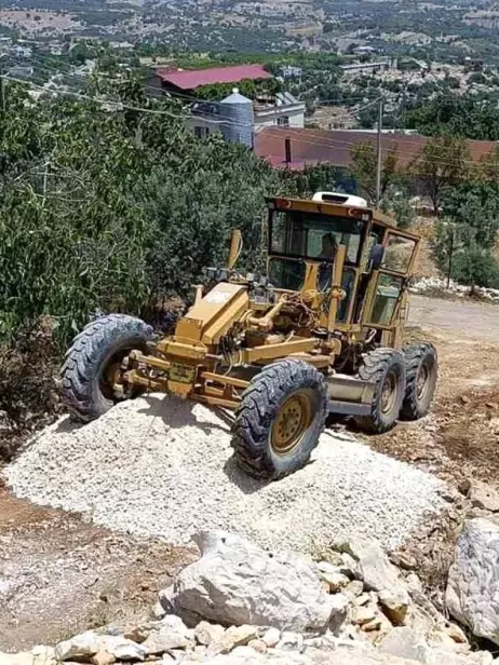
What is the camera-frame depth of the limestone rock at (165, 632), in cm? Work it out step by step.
Opposite edges: (141, 643), (195, 643)
True span across the view ≈ 30.0 cm
Span in pixels = 195 - 141 = 54 px
Focal length ≈ 980 px
Depth = focal length × true span / span in pixels = 980 × 30.0 / 54 = 544.4 cm
